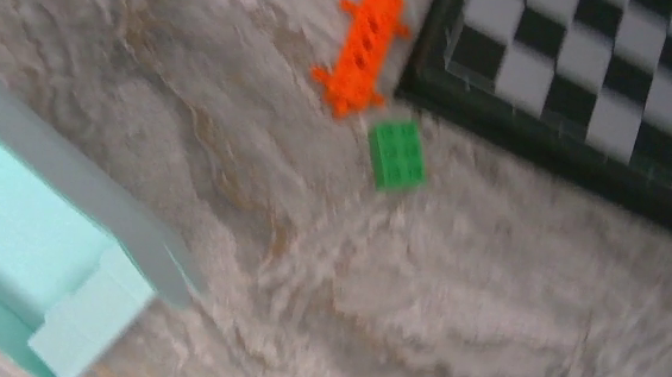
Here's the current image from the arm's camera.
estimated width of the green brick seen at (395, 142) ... 3.6 cm
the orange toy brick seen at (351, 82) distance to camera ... 33.8 cm
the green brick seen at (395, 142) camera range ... 33.8 cm
